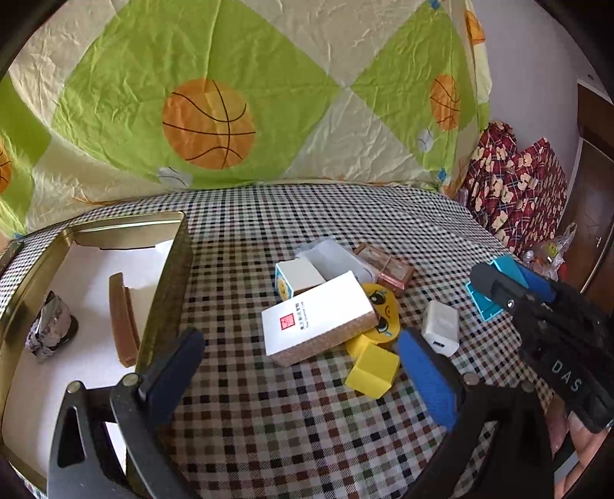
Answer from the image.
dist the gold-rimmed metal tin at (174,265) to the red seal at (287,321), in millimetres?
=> 107
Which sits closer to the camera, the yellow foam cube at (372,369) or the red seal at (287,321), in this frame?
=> yellow foam cube
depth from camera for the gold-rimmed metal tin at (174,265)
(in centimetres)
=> 17.9
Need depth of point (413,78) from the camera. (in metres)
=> 0.349
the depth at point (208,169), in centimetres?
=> 35.7
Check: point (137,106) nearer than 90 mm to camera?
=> no
